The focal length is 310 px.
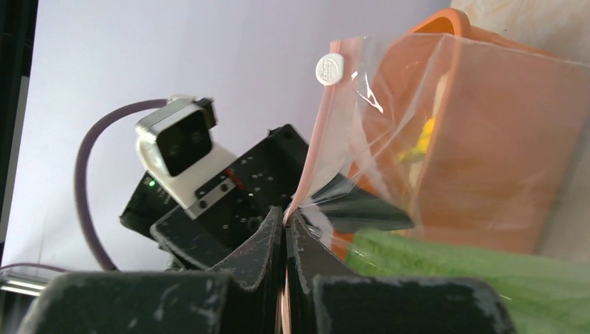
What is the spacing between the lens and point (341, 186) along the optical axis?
0.20 meters

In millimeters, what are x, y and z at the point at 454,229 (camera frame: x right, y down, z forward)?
(157, 62, 302)

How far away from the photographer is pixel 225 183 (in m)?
0.23

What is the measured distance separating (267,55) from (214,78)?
139mm

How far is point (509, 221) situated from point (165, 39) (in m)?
0.77

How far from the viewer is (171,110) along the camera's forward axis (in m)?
0.21

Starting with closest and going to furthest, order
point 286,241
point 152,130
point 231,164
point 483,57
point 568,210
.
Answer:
point 286,241, point 152,130, point 231,164, point 483,57, point 568,210

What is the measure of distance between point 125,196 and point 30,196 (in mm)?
250

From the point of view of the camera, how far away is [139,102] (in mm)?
751

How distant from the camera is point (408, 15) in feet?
2.43

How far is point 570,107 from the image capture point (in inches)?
11.90

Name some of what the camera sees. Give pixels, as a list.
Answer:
- stiffer pink zipper (312, 142)

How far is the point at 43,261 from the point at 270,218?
0.97m

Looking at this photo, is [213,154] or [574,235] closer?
[213,154]

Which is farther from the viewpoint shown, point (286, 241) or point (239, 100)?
point (239, 100)

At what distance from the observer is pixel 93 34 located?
72.9 cm

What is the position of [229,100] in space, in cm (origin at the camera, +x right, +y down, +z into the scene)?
(-16.0, -16.2, 75.6)

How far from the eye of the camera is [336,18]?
73.7 centimetres
